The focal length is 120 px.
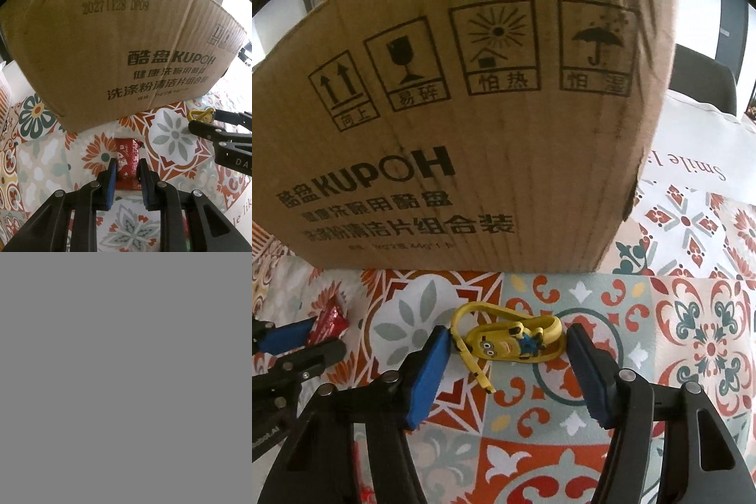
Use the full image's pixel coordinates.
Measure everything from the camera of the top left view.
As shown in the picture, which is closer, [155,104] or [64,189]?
[64,189]

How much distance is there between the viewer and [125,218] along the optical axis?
0.329 ft

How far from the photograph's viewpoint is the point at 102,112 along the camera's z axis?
0.120 metres

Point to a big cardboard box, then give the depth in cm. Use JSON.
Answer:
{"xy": [110, 54], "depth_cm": 6.3}

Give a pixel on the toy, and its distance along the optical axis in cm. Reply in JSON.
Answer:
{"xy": [201, 115], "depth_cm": 14.1}

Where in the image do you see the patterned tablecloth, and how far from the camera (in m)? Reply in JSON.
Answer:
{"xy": [172, 136], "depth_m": 0.147}

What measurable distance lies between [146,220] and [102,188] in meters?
0.079

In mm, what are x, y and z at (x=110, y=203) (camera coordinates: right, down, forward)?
(-10, 48, 63)

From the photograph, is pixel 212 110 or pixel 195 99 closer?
pixel 212 110

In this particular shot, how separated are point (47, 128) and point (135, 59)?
14.2cm

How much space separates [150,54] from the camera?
0.072 m

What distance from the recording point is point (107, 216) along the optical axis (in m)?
0.101

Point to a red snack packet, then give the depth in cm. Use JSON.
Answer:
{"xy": [128, 155], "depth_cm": 11.5}

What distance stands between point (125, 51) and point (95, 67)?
0.021 meters

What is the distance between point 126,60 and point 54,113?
0.241 ft

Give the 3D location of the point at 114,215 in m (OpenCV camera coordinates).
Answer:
(-0.013, 0.096, 0.102)

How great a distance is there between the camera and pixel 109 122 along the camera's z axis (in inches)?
5.89

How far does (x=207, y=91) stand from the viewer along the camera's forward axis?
16.7cm

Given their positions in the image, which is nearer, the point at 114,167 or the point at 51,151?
the point at 114,167

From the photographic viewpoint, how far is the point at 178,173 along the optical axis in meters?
0.126

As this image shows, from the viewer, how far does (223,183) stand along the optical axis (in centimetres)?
11.8
